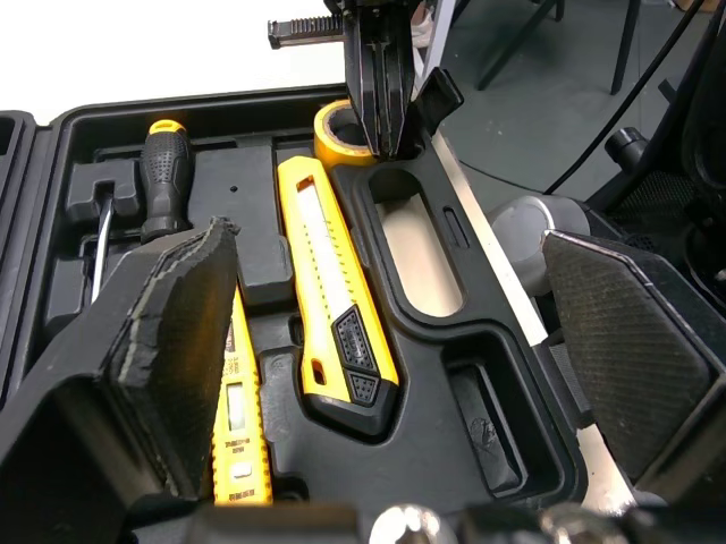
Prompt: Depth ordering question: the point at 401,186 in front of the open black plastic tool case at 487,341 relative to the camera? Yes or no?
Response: No.

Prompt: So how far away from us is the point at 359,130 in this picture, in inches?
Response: Approx. 9.9in.

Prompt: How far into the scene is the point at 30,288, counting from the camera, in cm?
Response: Approx. 18.6cm.

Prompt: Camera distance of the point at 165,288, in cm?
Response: Approx. 6.3cm.

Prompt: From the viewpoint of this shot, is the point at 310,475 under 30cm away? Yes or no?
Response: Yes.

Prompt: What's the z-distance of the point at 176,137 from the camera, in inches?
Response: Approx. 9.3in.

